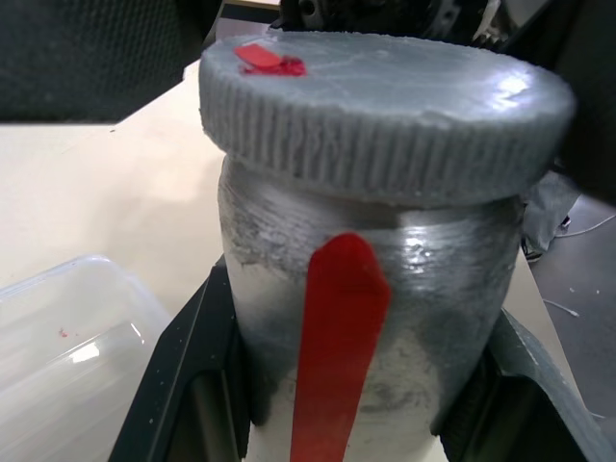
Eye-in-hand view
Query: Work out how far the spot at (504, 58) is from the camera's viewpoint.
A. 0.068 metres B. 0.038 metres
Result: A
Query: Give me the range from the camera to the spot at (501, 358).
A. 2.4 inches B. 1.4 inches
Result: A
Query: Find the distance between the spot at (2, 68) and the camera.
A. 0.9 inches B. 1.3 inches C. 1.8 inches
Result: C
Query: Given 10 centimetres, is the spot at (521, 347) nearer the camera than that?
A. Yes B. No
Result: A
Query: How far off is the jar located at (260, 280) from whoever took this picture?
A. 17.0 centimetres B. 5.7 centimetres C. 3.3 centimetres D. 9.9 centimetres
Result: B
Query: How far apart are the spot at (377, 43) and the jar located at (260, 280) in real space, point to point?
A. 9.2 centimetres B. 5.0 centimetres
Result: B
